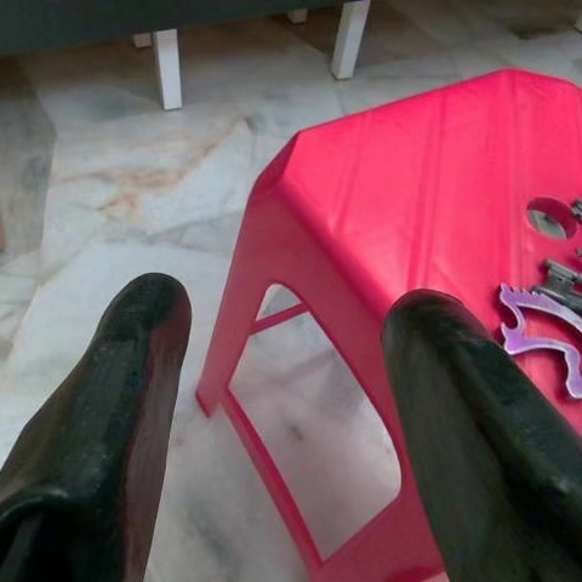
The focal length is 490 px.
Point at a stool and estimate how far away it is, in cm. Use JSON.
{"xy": [387, 200], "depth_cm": 28.4}
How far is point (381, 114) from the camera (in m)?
0.34
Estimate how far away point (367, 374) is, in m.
0.27
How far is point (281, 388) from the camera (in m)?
0.70
